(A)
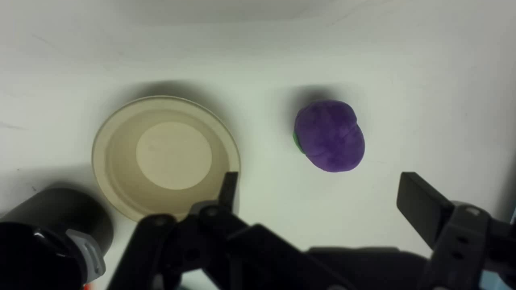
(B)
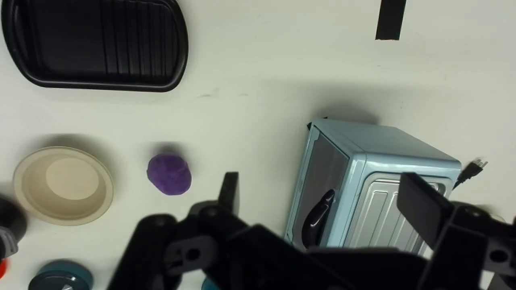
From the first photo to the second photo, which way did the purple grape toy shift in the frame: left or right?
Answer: Left.
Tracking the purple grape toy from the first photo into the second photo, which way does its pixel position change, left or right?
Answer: Left.
